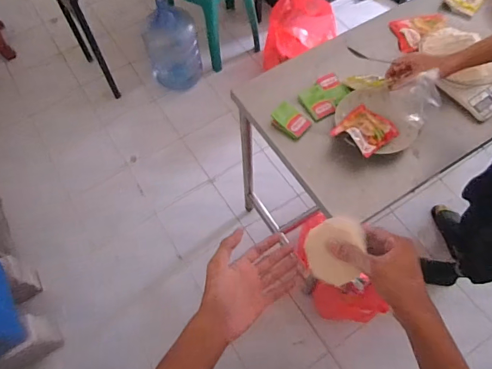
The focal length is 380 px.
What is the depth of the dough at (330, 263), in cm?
49.7
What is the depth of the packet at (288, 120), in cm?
97.7
